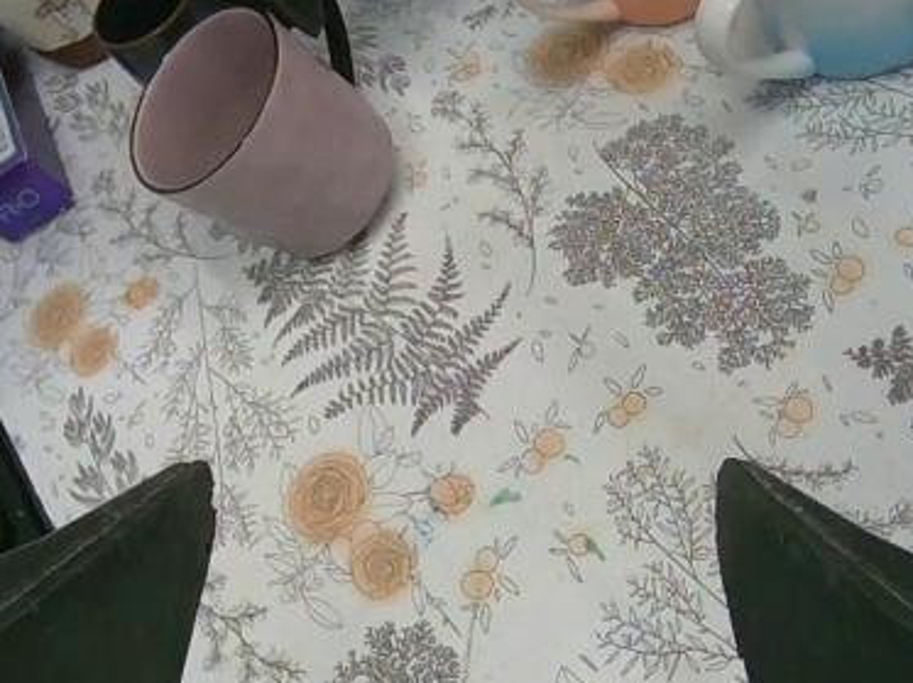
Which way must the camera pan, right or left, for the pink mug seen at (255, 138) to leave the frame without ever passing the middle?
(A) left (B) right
B
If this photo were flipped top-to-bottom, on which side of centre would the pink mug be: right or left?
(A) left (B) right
A
